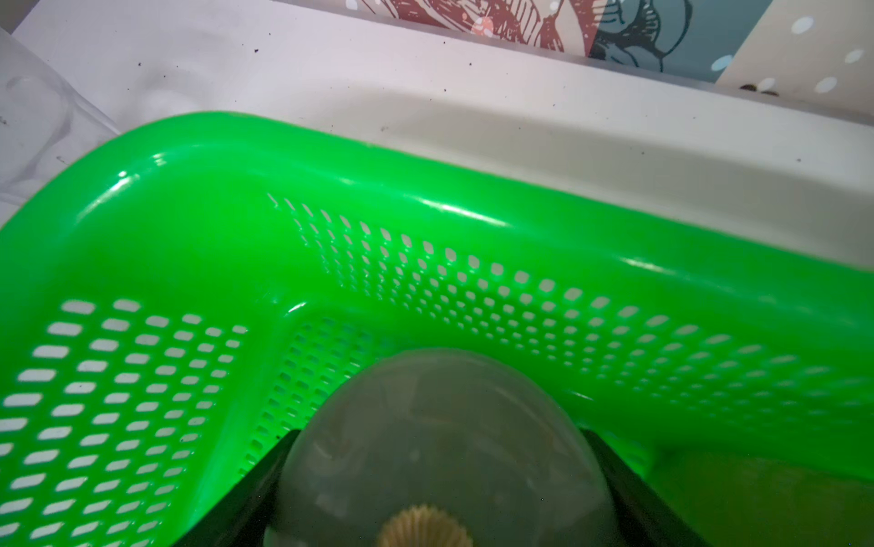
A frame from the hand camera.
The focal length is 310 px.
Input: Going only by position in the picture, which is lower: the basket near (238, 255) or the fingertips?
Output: the fingertips
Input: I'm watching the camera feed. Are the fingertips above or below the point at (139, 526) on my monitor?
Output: above
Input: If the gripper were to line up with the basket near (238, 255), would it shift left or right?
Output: left
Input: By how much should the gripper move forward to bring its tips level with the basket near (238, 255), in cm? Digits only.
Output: 5.5
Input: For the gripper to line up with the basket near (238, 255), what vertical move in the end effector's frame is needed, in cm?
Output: up 3.6
